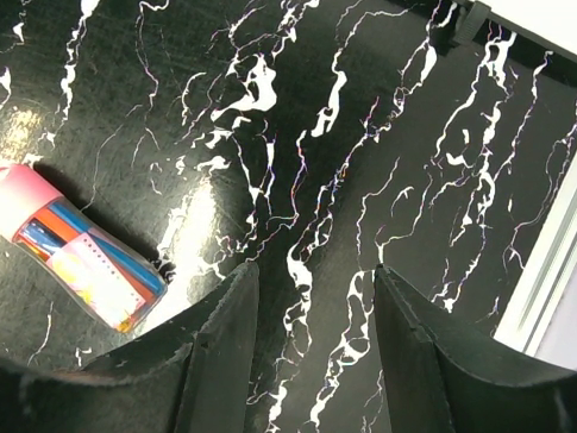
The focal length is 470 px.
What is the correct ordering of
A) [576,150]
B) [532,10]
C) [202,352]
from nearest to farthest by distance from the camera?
[202,352] < [532,10] < [576,150]

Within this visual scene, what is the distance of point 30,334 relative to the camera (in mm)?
345

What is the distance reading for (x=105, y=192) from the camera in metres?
0.34

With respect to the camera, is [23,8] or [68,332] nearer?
[23,8]

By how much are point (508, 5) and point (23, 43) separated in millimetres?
334

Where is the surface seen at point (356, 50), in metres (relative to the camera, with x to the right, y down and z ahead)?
(0.051, -0.123, 0.343)

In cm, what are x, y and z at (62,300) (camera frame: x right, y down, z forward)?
(-16.2, 6.0, 34.5)

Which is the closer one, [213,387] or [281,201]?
[213,387]

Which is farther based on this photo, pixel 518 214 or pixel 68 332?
pixel 518 214

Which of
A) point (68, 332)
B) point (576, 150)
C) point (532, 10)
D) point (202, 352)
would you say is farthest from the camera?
point (576, 150)

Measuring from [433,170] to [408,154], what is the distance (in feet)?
0.08

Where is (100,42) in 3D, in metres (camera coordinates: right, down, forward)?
(-0.128, -0.119, 0.325)

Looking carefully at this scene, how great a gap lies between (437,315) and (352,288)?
270 mm

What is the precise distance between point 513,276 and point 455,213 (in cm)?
7.8

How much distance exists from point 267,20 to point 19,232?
21.6 centimetres

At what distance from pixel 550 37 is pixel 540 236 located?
6.33 inches

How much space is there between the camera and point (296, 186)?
35.1cm

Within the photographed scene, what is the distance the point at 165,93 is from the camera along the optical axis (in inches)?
13.12

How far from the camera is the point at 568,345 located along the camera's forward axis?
415 millimetres

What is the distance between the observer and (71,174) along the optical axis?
0.33 metres

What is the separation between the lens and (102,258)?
30.5cm

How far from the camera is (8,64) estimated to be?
0.32m

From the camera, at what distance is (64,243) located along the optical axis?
11.95 inches
